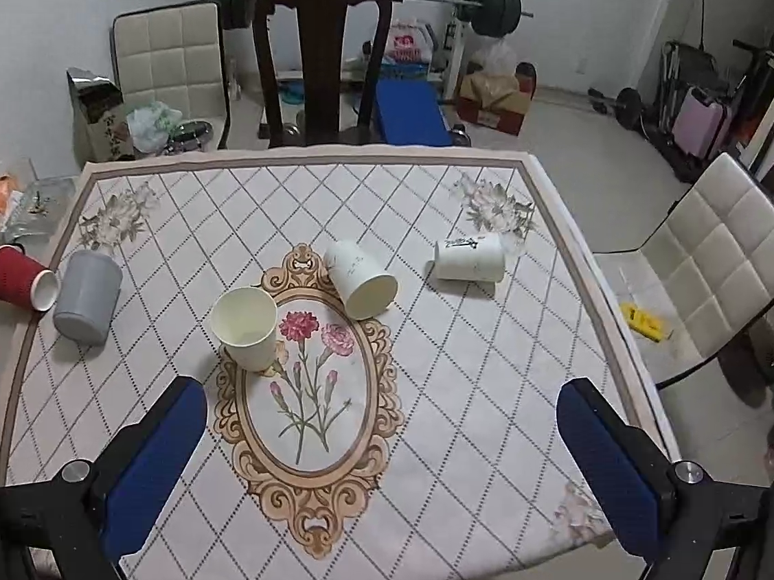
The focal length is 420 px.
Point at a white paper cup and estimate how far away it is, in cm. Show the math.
Position in the image: (367, 287)
Opposite edges: (325, 254), (385, 309)
Apparent size = sqrt((385 - 325)^2 + (309 - 254)^2) = 81 px
True size: about 10.4 cm
Distance = focal length * true size / apparent size = 420 * 10.4 / 81 = 53.9 cm
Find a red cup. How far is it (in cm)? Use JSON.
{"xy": [19, 281], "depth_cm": 43.6}
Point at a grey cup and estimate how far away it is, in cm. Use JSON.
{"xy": [84, 306], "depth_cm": 42.4}
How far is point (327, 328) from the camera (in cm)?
52.6
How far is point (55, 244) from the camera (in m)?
0.56
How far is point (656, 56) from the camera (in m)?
2.36
